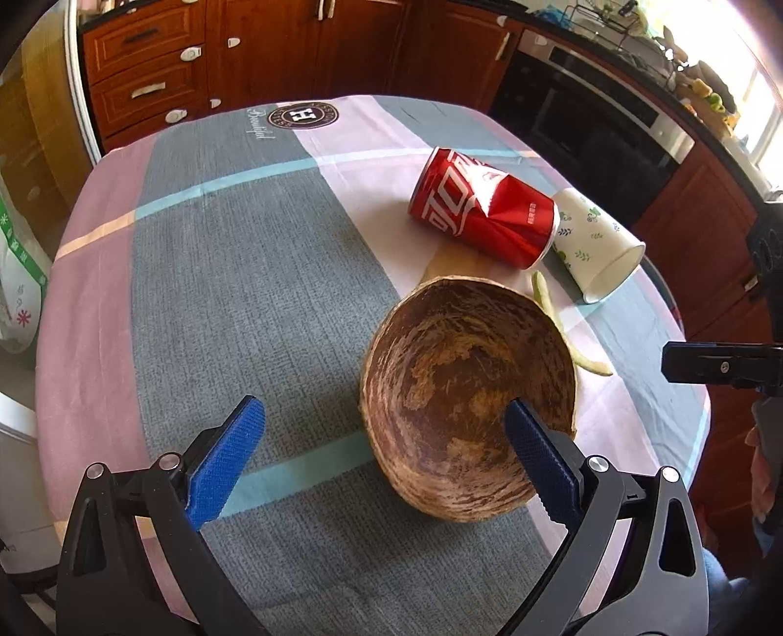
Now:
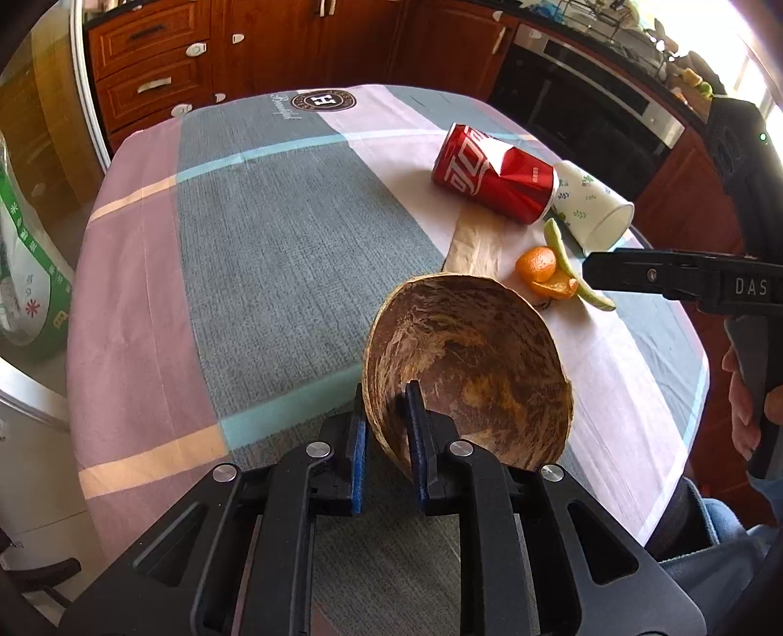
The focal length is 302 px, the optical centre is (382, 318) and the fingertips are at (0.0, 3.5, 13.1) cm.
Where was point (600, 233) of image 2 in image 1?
[606, 277]
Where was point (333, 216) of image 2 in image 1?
[288, 268]
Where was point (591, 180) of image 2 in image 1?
[598, 214]
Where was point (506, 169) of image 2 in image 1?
[495, 207]
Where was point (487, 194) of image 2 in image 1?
[472, 235]
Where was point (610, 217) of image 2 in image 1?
[619, 260]
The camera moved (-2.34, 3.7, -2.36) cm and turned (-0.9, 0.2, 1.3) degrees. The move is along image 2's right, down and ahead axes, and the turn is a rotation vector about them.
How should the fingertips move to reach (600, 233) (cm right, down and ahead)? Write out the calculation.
Match in image 1: (606, 277)
Lens distortion: too large to triangulate
Depth ≈ 21.0 cm
Right of the camera ≈ 19.4 cm
Down from the camera ≈ -7.6 cm
From the fingertips = (right, down, depth) - fingertips = (19.4, -7.6, 21.0) - (0.0, 3.5, 13.1) = (19.4, -11.1, 7.9) cm
Between the fingers? no
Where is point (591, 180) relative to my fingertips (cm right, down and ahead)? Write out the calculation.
Match in image 1: (598, 214)
Lens distortion: too large to triangulate
Depth ≈ 20.2 cm
Right of the camera ≈ 18.8 cm
Down from the camera ≈ -12.4 cm
From the fingertips = (right, down, depth) - fingertips = (18.8, -12.4, 20.2) - (0.0, 3.5, 13.1) = (18.8, -15.9, 7.1) cm
Between the fingers? no
